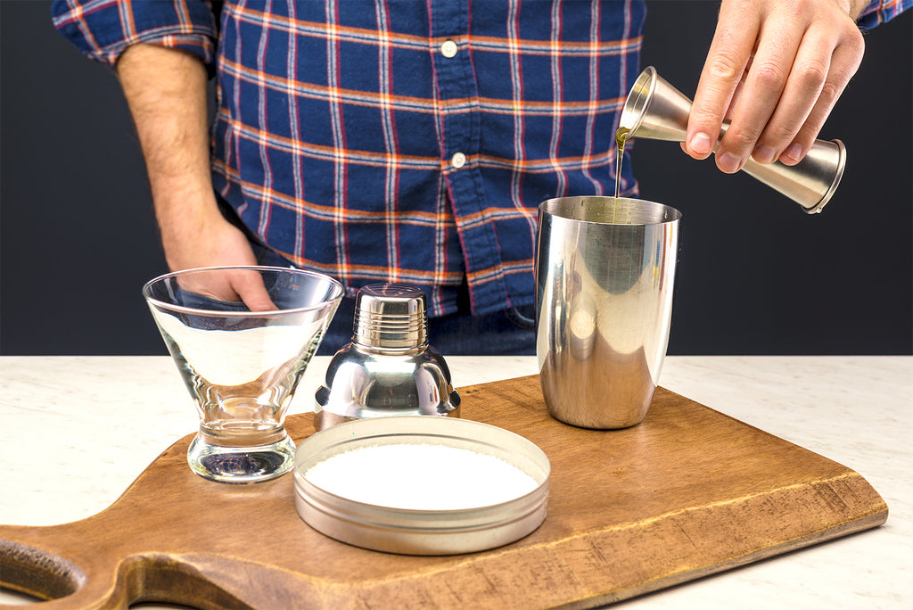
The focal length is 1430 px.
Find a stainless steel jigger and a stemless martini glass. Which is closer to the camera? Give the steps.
Stainless steel jigger: pixel (671, 126), depth ≈ 82.3 cm
Stemless martini glass: pixel (242, 358), depth ≈ 70.1 cm
Compare the depths: 70.1 < 82.3
Closer to the camera: stemless martini glass
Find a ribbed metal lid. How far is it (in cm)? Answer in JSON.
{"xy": [390, 317], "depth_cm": 75.4}
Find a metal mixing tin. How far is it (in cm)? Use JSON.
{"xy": [412, 520], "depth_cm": 64.5}
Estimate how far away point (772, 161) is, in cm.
83.3
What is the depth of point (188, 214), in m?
1.107
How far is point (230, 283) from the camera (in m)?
0.762
